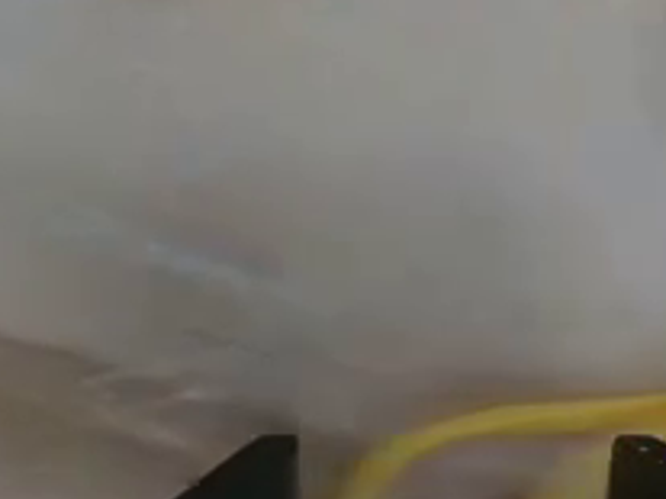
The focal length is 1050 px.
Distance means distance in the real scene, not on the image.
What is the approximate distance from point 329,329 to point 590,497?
0.119ft

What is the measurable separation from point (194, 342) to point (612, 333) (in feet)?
0.15

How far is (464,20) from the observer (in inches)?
4.07

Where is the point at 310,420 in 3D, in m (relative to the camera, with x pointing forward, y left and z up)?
(0.110, 0.002, -0.018)

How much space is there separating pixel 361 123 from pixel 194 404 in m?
0.03

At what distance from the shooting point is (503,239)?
0.11 meters

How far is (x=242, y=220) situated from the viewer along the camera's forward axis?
4.10 inches

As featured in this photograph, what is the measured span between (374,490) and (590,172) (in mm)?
41

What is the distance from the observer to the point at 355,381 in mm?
109

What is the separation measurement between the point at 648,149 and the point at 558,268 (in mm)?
15

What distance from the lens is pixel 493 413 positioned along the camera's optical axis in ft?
0.37

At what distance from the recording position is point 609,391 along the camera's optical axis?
114 millimetres

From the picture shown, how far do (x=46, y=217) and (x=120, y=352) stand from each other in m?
0.01

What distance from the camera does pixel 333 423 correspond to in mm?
110

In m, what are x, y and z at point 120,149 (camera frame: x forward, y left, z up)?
(0.101, 0.020, 0.009)

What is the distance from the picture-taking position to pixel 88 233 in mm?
102

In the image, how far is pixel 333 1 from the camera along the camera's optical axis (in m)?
0.10

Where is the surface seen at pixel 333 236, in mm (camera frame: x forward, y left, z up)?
(106, 0, 1)
